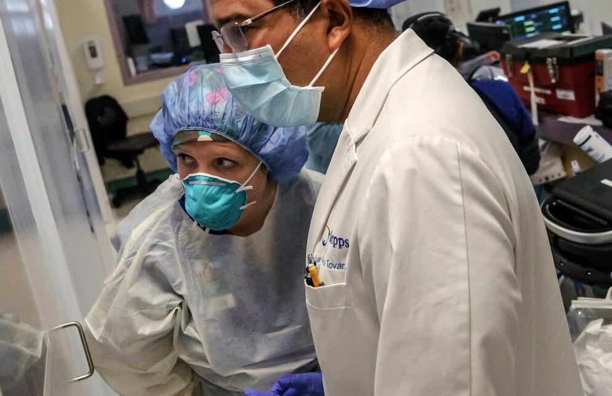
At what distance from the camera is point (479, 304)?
35.5 inches

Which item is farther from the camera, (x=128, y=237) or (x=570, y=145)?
(x=570, y=145)

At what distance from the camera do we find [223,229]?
1.40m

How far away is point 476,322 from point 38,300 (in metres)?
0.66

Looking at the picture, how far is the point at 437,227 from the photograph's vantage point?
92 centimetres

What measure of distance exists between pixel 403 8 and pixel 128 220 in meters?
3.52

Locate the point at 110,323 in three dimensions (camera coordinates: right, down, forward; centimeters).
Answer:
(-32, 21, 142)

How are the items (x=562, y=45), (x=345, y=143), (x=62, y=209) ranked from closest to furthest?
(x=345, y=143) → (x=62, y=209) → (x=562, y=45)

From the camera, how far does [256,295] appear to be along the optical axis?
1450mm

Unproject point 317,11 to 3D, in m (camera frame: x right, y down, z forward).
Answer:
(0.02, -0.26, 1.14)

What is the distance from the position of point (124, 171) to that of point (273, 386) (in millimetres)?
6914

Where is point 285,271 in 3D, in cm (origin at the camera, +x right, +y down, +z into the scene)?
(-3, 13, 148)

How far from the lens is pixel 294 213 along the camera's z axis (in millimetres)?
1509

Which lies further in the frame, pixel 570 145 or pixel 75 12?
pixel 75 12

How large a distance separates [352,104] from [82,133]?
3.60 metres

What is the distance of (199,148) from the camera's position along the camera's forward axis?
1.44 m

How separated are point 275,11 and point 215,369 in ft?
2.11

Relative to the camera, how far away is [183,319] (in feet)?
4.73

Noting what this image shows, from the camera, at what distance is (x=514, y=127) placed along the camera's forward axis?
265cm

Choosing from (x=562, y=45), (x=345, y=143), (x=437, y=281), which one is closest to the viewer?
(x=437, y=281)

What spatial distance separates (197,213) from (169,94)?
0.77 ft

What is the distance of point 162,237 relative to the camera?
1441 millimetres
